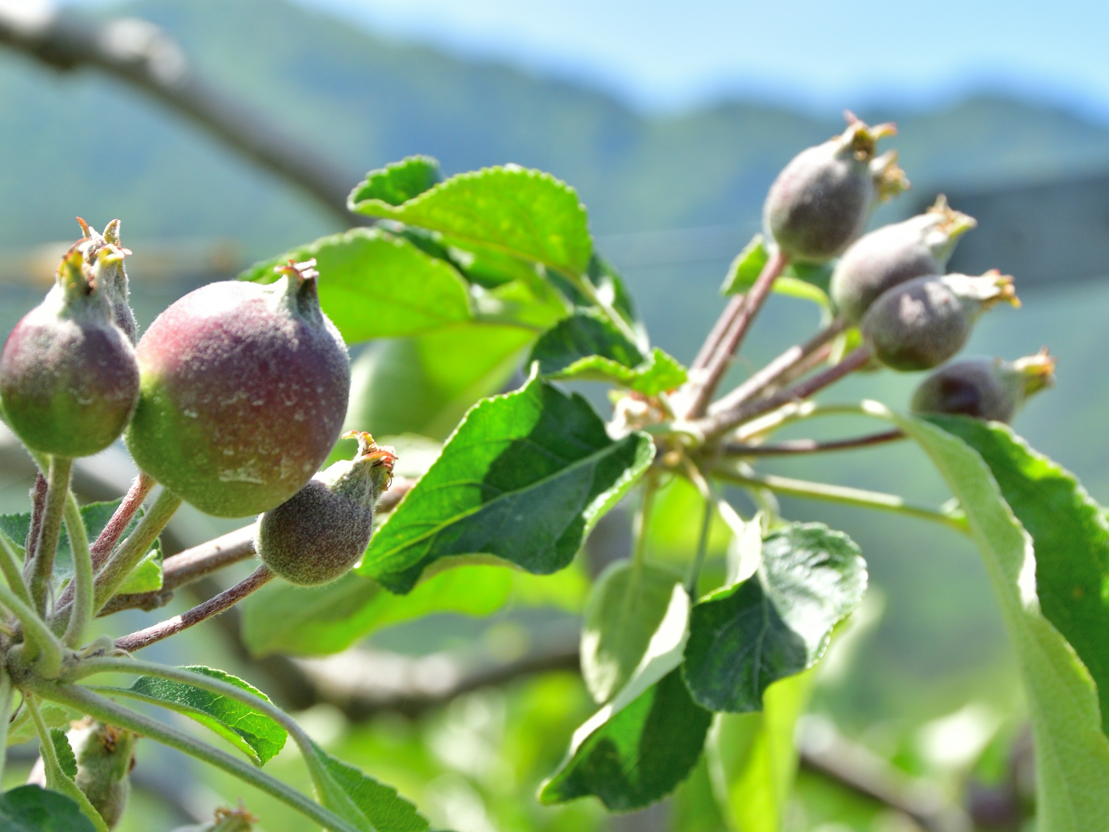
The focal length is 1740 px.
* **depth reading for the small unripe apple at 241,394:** 15.5 cm.
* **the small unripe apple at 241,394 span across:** 2.0 cm.
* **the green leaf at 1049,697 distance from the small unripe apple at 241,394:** 10.0 cm.
